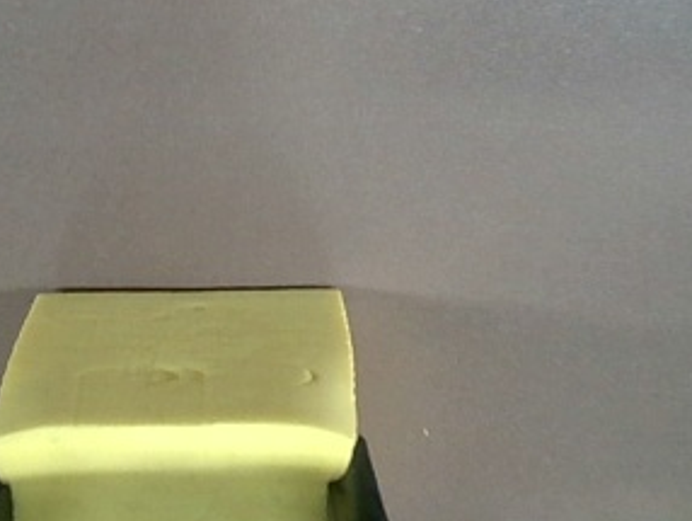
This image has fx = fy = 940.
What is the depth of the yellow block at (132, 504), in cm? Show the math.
Actual size ≈ 4.5 cm
Edge pixels: (15, 504), (325, 504)
Apparent size = 325 − 15 = 310 px
Distance = focal length × actual size ÷ apparent size = 940 × 4.5 ÷ 310 = 13.6 cm
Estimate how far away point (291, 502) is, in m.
0.136
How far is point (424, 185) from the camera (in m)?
0.192
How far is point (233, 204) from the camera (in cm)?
19.3
